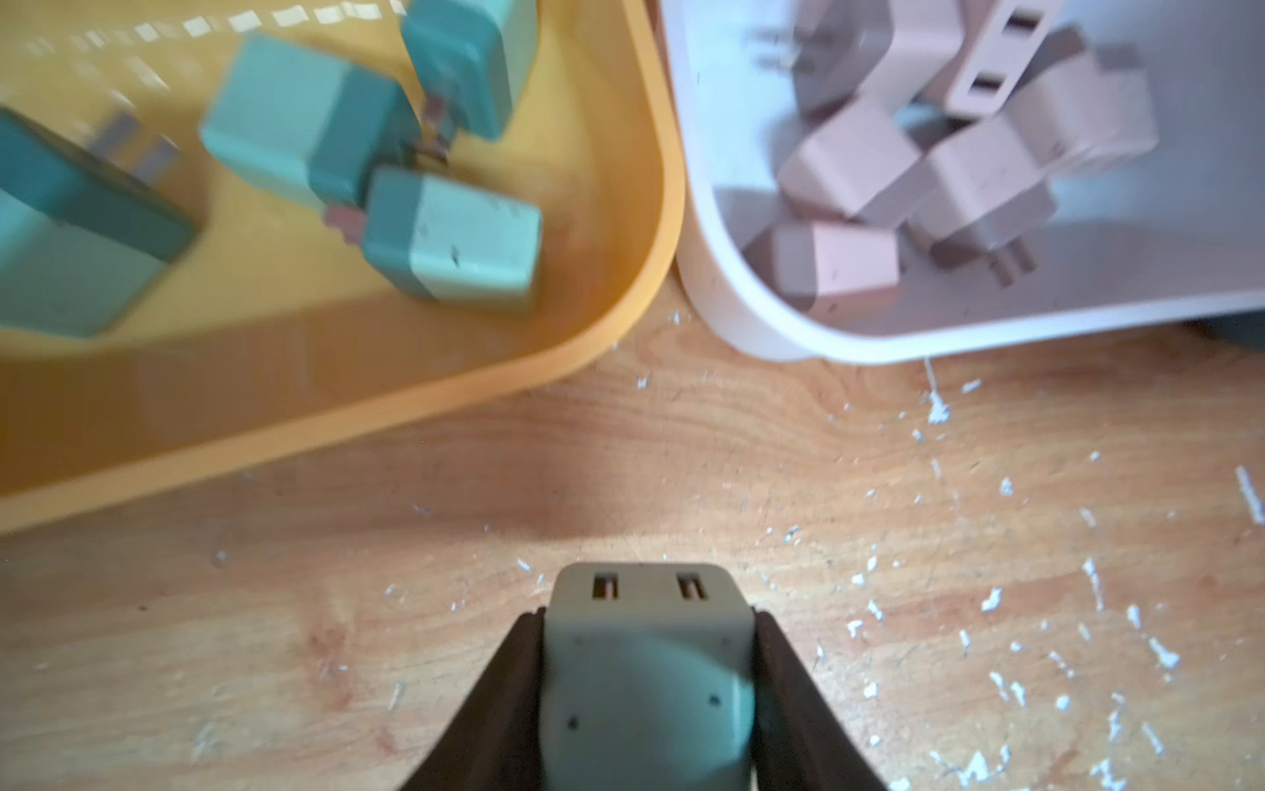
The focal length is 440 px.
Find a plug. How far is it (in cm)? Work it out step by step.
Pixel: (647, 687)
Endpoints: (543, 676), (752, 676)
Size in the image = 752 − 543 = 209 px
Actual size ≈ 3.6 cm
Depth = focal length × actual size ÷ size in the image = 440 × 3.6 ÷ 209 = 7.6 cm
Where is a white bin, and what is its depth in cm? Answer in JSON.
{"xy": [1148, 248], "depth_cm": 19.6}
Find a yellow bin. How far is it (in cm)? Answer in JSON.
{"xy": [270, 355], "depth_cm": 14.8}
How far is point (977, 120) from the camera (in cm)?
18.0
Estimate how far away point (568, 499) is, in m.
0.161
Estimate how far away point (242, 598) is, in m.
0.142
